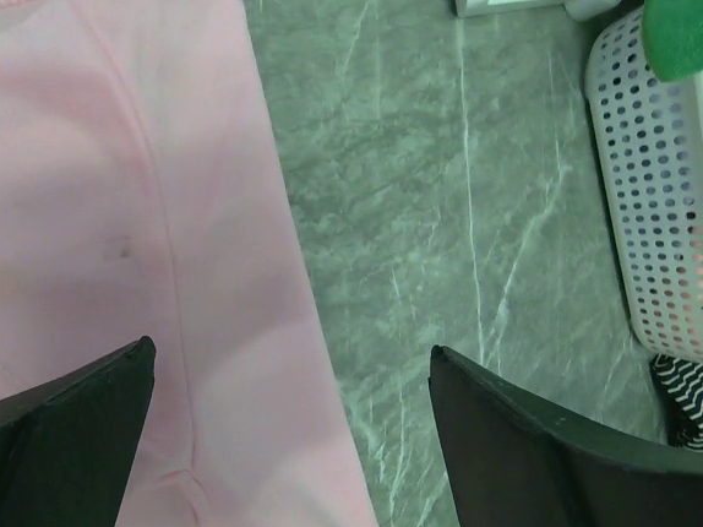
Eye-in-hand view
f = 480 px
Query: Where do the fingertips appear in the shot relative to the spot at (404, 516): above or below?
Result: above
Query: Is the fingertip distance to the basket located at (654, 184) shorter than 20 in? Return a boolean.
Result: true
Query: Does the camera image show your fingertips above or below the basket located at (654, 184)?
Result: below
